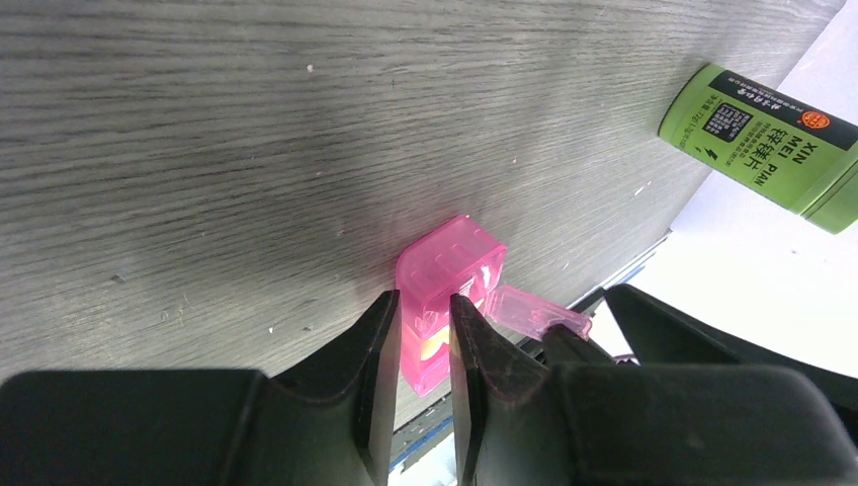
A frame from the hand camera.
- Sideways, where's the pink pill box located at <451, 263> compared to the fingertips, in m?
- Right by 0.011 m.
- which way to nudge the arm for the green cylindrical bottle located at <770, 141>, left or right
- Right.
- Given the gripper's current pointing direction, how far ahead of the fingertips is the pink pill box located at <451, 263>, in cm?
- ~0.6 cm.
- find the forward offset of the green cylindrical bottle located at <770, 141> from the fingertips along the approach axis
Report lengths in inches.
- ~3.9 in.
